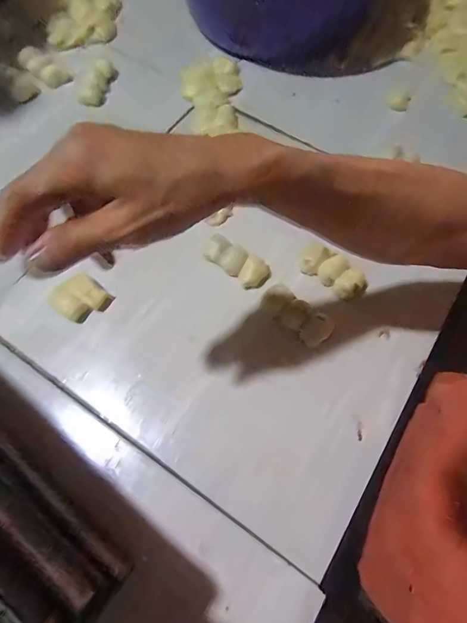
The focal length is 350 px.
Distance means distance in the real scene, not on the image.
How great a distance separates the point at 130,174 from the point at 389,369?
370 mm

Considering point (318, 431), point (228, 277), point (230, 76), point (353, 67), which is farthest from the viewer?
point (353, 67)

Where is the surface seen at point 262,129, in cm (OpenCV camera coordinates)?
(4.9, -30.4, 58.9)

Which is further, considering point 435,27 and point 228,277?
point 435,27

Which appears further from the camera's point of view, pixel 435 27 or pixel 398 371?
pixel 435 27

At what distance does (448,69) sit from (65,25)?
68.8cm

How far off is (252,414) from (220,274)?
0.599 ft

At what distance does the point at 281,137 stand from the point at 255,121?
54 mm

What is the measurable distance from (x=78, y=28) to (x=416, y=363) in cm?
79.4

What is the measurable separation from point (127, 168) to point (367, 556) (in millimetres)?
413

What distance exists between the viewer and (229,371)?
0.416 metres

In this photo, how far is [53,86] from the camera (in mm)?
619

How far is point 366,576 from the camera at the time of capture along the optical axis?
34.4 centimetres

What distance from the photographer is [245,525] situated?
0.364 meters

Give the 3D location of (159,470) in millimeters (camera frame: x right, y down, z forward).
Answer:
(-81, 173, 383)

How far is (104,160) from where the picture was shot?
0.569 ft

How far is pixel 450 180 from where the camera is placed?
25.2 cm

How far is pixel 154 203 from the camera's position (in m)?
0.185

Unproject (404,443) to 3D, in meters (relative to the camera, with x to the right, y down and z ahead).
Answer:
(0.186, 0.144, 0.383)

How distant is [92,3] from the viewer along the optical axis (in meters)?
0.664

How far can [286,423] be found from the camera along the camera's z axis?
0.405 metres

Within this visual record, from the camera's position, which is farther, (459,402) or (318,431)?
(318,431)

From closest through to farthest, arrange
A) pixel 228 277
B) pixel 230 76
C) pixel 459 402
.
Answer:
pixel 459 402 < pixel 228 277 < pixel 230 76
